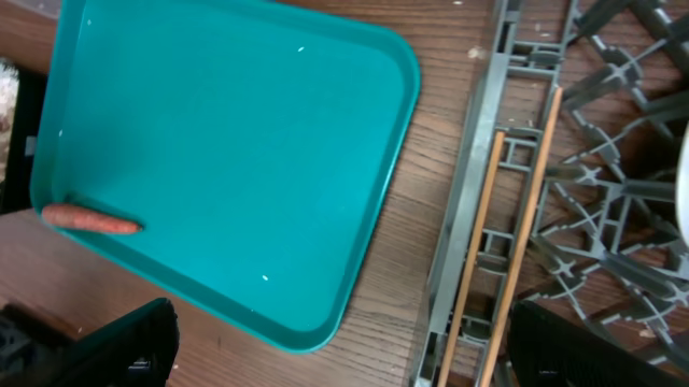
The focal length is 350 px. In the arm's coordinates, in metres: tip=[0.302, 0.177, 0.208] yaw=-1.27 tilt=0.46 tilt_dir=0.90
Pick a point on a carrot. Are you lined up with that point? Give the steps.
Carrot: pixel (62, 215)
Going straight down, the gripper lands at: (410, 220)
Error right in the picture ~ -0.384 m
Error up in the picture ~ -0.006 m
Picture right, in the arm's axes = (cos(yaw), sin(yaw)) = (cos(-1.27), sin(-1.27)) = (0.296, -0.955)
Picture up, in the arm's axes = (-sin(yaw), cos(yaw)) = (0.955, 0.296)
Move = error right * picture right + error up * picture up = -0.384 * (0.296, -0.955) + (-0.006) * (0.955, 0.296) = (-0.119, 0.365) m
Goal = tip + move = (0.302, 0.177) + (-0.119, 0.365) = (0.183, 0.542) m
Distance to move = sqrt((-0.119)**2 + 0.365**2) = 0.384 m
Lined up (within 0.02 m)? 0.384 >= 0.02, so no
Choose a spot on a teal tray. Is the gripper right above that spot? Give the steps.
Teal tray: pixel (228, 108)
Going straight down, the gripper lands at: (410, 220)
Error right in the picture ~ -0.181 m
Error up in the picture ~ 0.106 m
Picture right, in the arm's axes = (cos(yaw), sin(yaw)) = (cos(-1.27), sin(-1.27)) = (0.296, -0.955)
Picture up, in the arm's axes = (-sin(yaw), cos(yaw)) = (0.955, 0.296)
Move = error right * picture right + error up * picture up = -0.181 * (0.296, -0.955) + 0.106 * (0.955, 0.296) = (0.048, 0.204) m
Goal = tip + move = (0.302, 0.177) + (0.048, 0.204) = (0.350, 0.381) m
Distance to move = sqrt(0.048**2 + 0.204**2) = 0.210 m
Lined up (within 0.02 m)? 0.210 >= 0.02, so no
